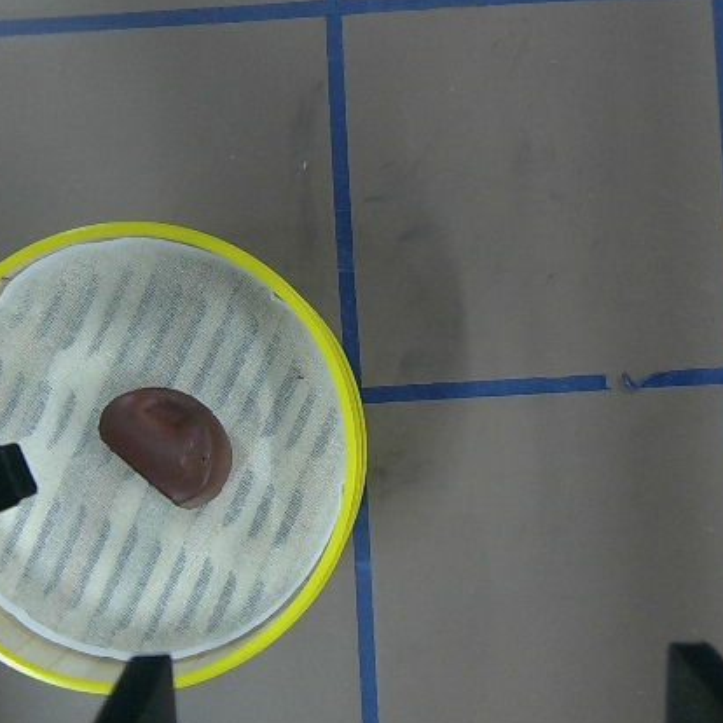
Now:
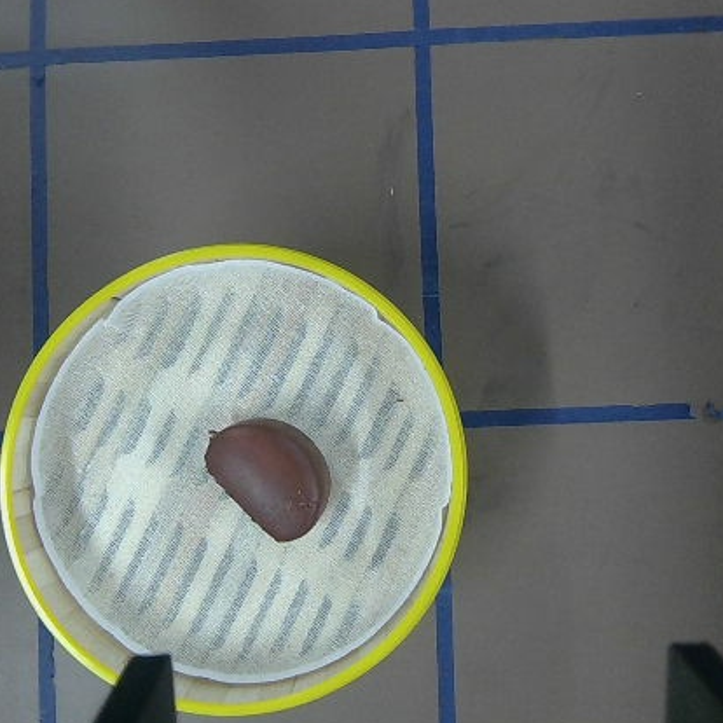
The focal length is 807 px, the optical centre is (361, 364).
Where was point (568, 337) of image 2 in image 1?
[484, 311]
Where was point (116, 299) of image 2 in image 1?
[6, 279]
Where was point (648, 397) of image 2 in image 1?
[564, 369]
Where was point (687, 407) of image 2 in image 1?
[602, 379]
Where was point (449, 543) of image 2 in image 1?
[345, 519]
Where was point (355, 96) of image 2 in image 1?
[266, 68]
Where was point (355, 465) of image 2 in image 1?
[257, 442]
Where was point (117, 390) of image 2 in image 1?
[16, 371]
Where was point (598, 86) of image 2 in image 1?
[512, 55]
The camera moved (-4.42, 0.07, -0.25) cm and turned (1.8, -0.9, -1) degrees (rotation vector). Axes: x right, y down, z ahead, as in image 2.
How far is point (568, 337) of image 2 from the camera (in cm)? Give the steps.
Match in image 1: (484, 311)
Lens distortion: small
Without the rotation = (484, 311) rotated by (-1.8, 0.9, 1) degrees = (497, 339)
Disparity in x = 497 − 568 = -71 px
Pixels from centre = 497 − 361 = 136 px
Depth = (focal length × move right − pixels from centre × move ahead) / disparity = (807 × (-4.42) − 136 × (-0.25)) / (-71) = (-3566.94 − (-34)) / (-71) = -3532.94 / (-71) = 49.8 cm
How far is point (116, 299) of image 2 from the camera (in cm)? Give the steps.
Match in image 1: (6, 279)
Lens distortion: small
Without the rotation = (6, 279) rotated by (-1.8, 0.9, 1) degrees = (23, 299)
Disparity in x = 23 − 116 = -93 px
Pixels from centre = 23 − 361 = -338 px
Depth = (focal length × move right − pixels from centre × move ahead) / disparity = (807 × (-4.42) − (-338) × (-0.25)) / (-93) = (-3566.94 − 84.5) / (-93) = -3651.44 / (-93) = 39.3 cm
